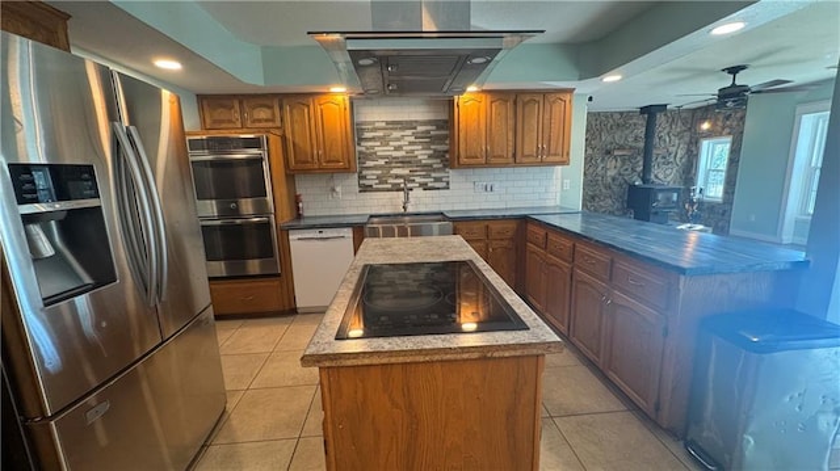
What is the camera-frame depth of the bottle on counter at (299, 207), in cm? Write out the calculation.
Opposite edges: (297, 192), (300, 218)
Physical span across the view ≈ 28.5 cm
Apparent span = √((300 - 297)² + (218 - 192)²) = 26 px
Focal length ≈ 360 px
Distance = focal length · physical span / apparent span = 360 · 28.5 / 26 = 394.6 cm
